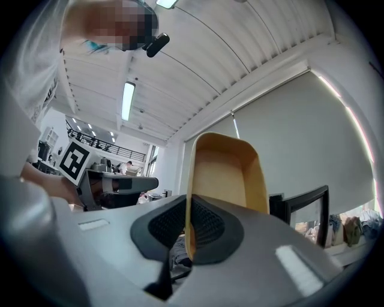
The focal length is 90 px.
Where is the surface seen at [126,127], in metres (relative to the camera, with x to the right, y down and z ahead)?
(-2.441, -0.874, 2.948)

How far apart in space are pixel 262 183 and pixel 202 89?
84.32 inches

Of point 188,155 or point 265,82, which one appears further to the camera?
point 188,155

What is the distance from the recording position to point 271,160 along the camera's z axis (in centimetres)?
102.5

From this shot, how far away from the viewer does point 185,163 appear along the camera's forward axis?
2772 millimetres

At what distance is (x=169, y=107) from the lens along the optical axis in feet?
7.359

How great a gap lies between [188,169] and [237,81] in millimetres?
2436

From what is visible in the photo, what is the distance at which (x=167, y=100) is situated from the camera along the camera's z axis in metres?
2.032

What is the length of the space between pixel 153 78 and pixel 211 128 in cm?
175.9

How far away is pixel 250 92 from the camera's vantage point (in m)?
1.385

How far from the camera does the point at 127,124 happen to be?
283.9 cm

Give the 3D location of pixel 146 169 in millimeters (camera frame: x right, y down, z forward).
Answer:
(-2411, 974, 4524)

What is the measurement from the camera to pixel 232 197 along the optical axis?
0.142 metres

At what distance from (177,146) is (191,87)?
1.894 m

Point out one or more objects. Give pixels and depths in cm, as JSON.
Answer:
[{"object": "container", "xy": [225, 173], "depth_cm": 15.7}]

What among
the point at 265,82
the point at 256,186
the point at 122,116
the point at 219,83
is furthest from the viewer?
the point at 122,116

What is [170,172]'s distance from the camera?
9.555 feet

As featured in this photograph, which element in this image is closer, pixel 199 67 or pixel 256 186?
pixel 256 186
